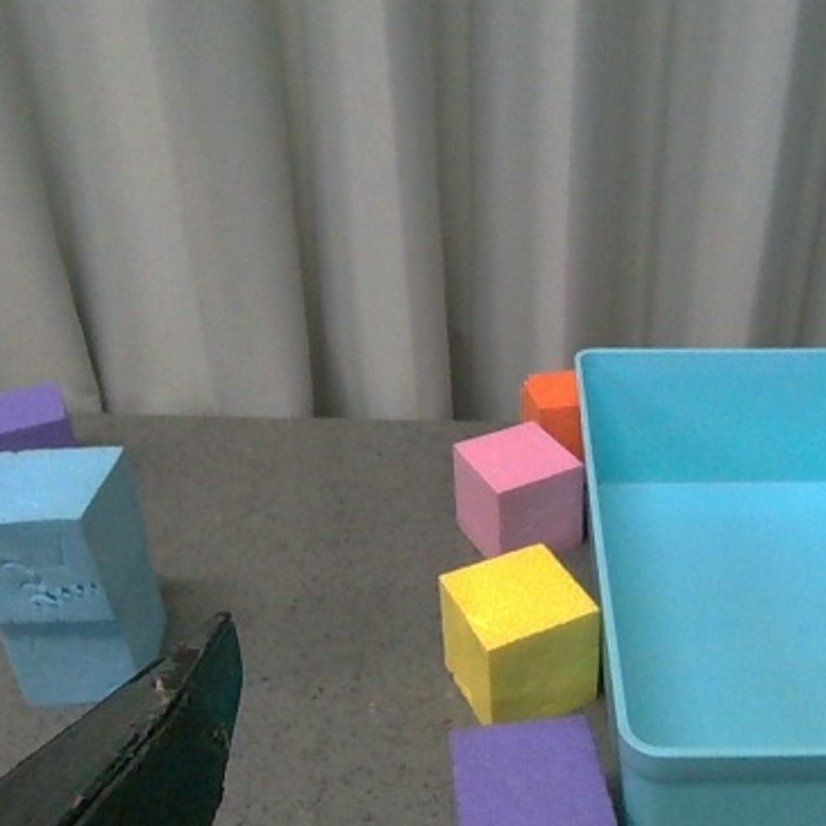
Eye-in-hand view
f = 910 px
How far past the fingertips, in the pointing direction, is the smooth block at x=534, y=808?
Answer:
5.9 inches
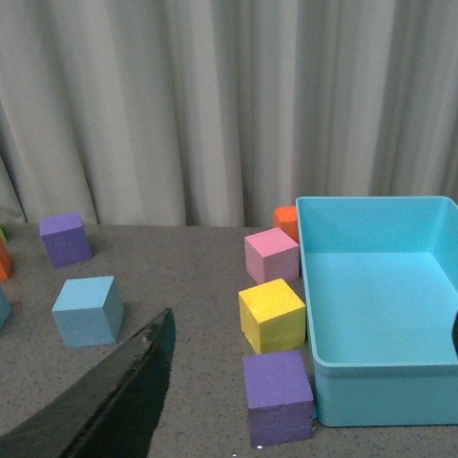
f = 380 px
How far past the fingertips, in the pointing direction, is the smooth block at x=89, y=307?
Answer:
10.0 inches
